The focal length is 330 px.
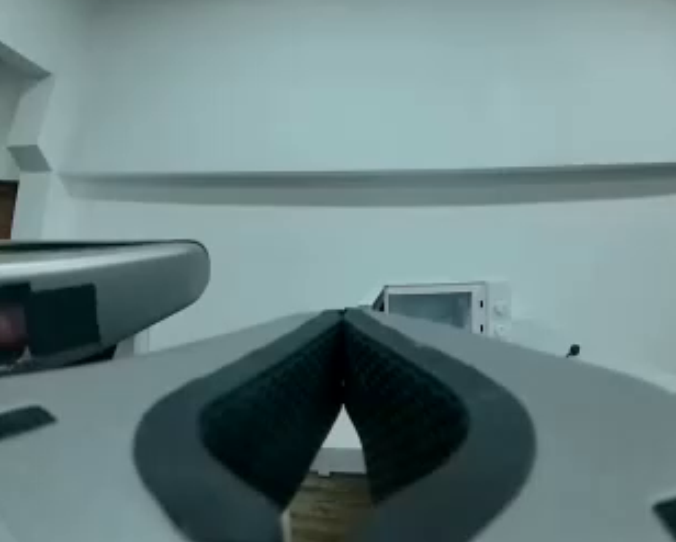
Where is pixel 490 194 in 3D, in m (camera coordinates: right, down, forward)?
(0.734, -0.335, 1.477)

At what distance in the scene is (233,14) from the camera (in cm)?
144.3

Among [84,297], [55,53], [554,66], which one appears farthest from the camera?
[55,53]

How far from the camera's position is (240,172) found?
149.5cm

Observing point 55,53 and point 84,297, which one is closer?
point 84,297

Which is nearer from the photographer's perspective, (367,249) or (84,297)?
(84,297)

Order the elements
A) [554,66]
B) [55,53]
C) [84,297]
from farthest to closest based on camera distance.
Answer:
[55,53] → [554,66] → [84,297]

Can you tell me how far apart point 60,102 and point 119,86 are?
0.46 metres

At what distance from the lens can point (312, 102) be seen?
1.42 m

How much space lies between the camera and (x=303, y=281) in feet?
5.31

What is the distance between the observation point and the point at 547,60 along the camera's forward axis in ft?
4.05

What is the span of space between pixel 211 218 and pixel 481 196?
1.36 meters

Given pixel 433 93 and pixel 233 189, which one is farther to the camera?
pixel 233 189

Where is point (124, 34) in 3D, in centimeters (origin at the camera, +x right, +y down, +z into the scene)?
(-144.5, -141.8, 155.4)

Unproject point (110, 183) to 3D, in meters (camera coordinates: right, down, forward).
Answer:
(-1.386, -0.444, 1.753)

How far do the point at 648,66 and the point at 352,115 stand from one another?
1.69 metres

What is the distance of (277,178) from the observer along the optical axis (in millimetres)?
1611

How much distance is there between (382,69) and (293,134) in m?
0.55

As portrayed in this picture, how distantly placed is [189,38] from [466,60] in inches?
61.59

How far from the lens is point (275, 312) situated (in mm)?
1643

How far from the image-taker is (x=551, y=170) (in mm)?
1363

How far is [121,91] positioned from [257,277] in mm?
1382

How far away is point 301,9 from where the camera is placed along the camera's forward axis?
1389mm
